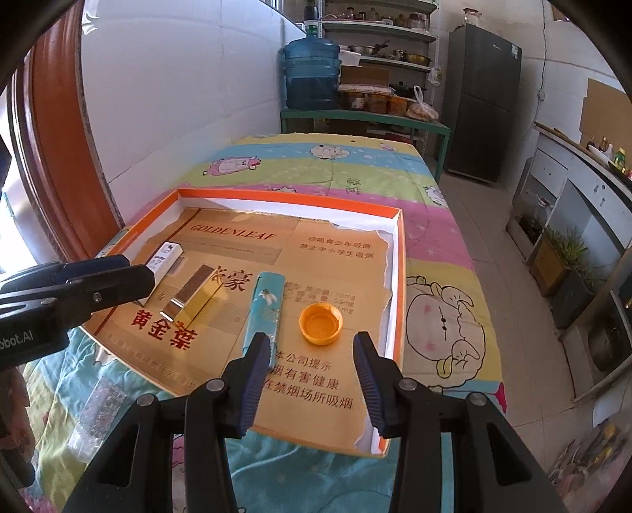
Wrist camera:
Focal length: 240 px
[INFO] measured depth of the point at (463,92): 122.4 centimeters.
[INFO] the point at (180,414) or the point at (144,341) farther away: The point at (144,341).
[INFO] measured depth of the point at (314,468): 11.0 centimeters.
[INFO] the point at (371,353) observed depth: 9.9 centimeters.
